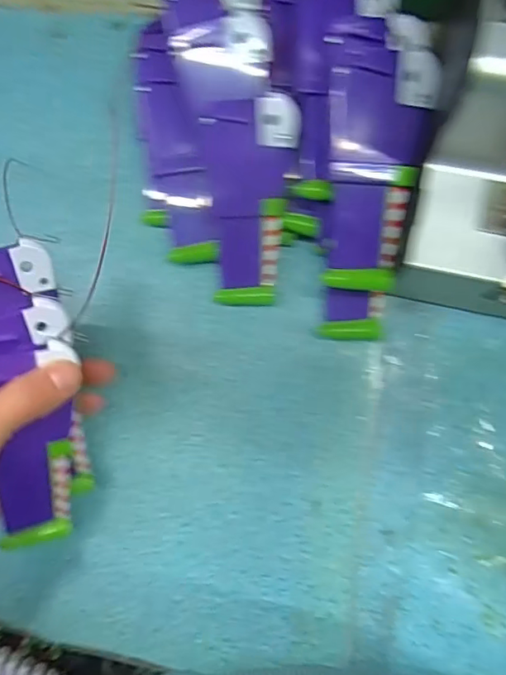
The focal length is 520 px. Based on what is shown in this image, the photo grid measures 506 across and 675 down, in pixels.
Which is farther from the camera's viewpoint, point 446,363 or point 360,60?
point 446,363

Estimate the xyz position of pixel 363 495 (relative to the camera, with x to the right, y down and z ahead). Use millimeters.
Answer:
(68, 97, 320)

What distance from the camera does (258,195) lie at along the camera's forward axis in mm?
309

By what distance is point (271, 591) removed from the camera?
32.3 centimetres

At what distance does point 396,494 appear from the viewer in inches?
12.55

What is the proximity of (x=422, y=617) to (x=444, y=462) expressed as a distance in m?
0.091

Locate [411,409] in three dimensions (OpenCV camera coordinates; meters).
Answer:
(0.098, 0.044, 0.325)

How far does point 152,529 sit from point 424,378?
19.7 centimetres

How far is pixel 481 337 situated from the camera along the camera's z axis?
12.70 inches

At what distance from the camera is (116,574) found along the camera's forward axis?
33.3 cm

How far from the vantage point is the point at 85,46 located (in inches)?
14.81

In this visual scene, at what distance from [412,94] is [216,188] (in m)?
0.118

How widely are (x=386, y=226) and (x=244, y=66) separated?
121mm

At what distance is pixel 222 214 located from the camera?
31.7 centimetres

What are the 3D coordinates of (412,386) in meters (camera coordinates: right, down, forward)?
(0.100, 0.031, 0.326)

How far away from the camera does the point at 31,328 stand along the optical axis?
0.268m

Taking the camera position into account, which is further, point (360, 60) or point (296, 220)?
point (296, 220)

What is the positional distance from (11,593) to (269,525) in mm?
174

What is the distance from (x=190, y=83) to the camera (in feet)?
0.980

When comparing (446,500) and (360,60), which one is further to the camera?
(446,500)

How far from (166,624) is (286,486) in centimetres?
11.3
